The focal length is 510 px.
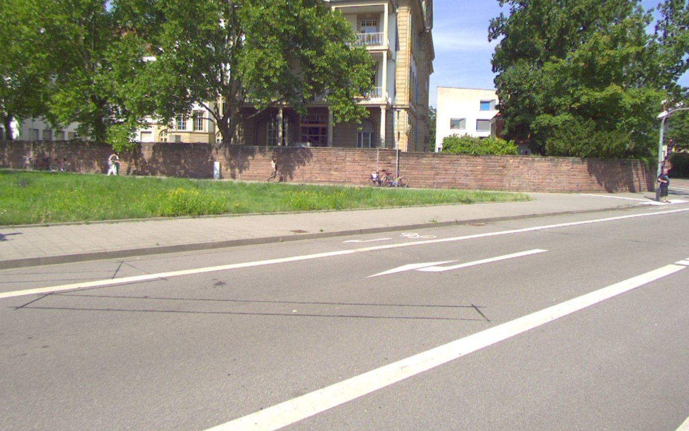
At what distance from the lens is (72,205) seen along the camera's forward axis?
37.3ft

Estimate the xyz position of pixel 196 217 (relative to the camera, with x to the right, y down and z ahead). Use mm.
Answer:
(-3658, 50, 12424)

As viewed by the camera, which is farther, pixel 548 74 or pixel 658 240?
pixel 548 74

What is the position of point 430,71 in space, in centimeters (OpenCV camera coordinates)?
(1134, -1833, 6701)

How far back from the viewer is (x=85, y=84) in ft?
112

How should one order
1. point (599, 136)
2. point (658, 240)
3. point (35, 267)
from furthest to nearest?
point (599, 136), point (658, 240), point (35, 267)

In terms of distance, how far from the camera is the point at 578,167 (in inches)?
1363

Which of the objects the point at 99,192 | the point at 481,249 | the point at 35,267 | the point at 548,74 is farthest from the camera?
the point at 548,74

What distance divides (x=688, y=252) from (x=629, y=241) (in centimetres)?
151

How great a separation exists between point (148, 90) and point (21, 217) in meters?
21.0

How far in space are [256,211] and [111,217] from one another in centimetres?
387

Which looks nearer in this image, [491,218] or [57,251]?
[57,251]

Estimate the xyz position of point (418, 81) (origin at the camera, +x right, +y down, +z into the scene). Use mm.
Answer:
(7920, -13833, 54197)

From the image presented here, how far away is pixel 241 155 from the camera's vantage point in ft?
109

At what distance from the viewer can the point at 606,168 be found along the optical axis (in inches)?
1413

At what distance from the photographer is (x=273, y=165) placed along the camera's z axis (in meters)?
31.6

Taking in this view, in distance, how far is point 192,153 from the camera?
3425 centimetres

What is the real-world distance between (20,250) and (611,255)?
33.6 feet

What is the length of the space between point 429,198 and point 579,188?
64.6 ft

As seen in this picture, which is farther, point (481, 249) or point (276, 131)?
point (276, 131)

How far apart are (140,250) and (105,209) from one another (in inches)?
162

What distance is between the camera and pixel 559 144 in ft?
113

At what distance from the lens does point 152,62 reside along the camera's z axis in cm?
2856
